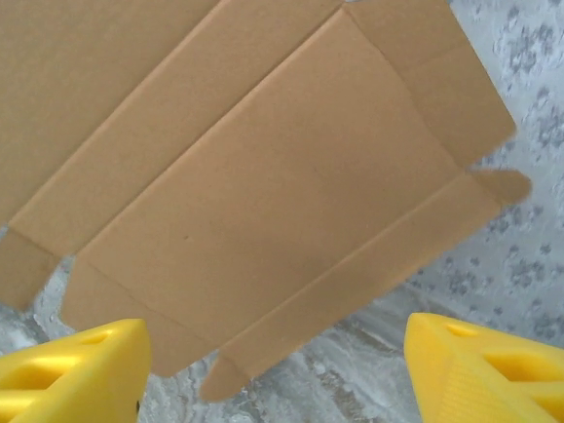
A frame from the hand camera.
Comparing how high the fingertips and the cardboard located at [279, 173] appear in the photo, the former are lower.
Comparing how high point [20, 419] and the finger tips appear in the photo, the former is lower.
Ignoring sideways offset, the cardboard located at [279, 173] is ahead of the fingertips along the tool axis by 17 centimeters.
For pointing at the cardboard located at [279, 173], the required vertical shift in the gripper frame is down.
